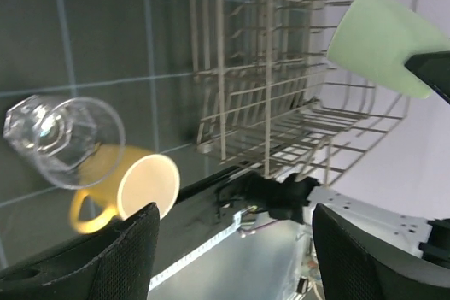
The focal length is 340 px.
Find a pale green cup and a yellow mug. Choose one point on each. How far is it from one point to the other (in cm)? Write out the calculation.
Pale green cup: at (379, 33), depth ≈ 30.0 cm
Yellow mug: at (145, 177), depth ≈ 35.0 cm
Difference in the image plane ≈ 26.0 cm
Depth difference = 35.0 - 30.0 = 5.0 cm
Straight-line distance = √(difference in the image plane² + depth difference²) = √(26.0² + 5.0²) = 26.5 cm
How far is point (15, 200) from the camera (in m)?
0.347
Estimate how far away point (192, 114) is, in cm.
52.4
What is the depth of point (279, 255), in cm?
90.6
